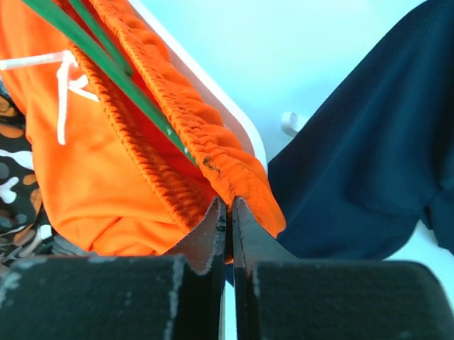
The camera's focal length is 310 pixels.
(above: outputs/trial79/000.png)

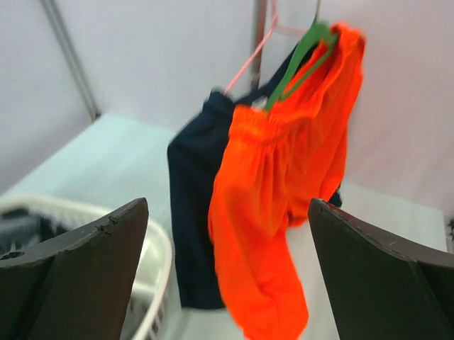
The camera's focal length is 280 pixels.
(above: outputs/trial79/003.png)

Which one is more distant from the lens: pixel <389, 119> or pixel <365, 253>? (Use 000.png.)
Pixel <365, 253>
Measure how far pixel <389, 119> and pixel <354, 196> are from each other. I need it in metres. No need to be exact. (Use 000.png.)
0.20 metres
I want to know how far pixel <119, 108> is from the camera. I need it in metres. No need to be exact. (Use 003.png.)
0.97 metres
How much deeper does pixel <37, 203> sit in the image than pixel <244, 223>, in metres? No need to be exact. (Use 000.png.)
0.19 metres
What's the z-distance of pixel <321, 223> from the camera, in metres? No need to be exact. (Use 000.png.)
0.42 metres
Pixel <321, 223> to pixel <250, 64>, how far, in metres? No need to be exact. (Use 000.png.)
0.28 metres
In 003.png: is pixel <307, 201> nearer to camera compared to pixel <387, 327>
No
